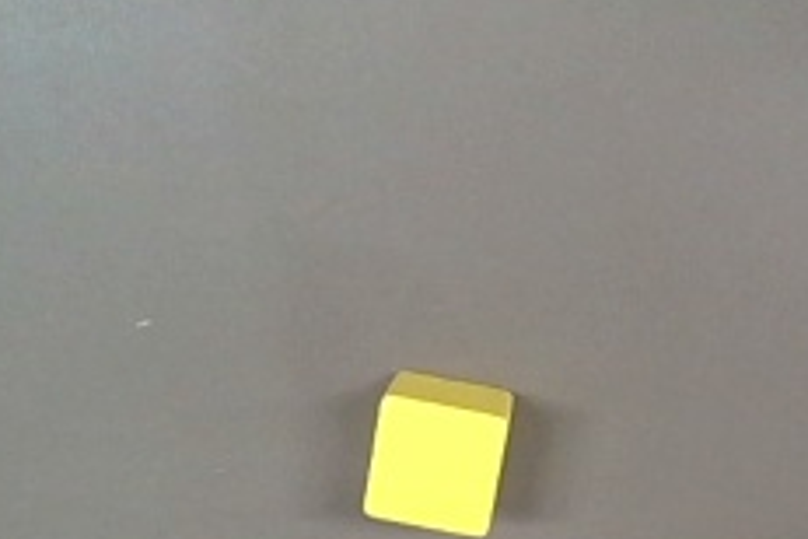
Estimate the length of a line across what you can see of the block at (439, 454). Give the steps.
True size ≈ 5.2 cm
Edge pixels: (372, 442), (507, 466)
Size in pixels = √((507 − 372)² + (466 − 442)²) = 137 px
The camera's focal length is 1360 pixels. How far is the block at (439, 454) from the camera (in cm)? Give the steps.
Distance from the camera = focal length × true size / size in pixels = 1360 × 5.2 / 137 = 51.6 cm
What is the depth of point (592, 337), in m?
0.56
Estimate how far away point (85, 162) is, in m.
0.55
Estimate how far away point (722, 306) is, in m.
0.56
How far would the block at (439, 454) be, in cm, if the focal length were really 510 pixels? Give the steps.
Distance from the camera = focal length × true size / size in pixels = 510 × 5.2 / 137 = 19.4 cm
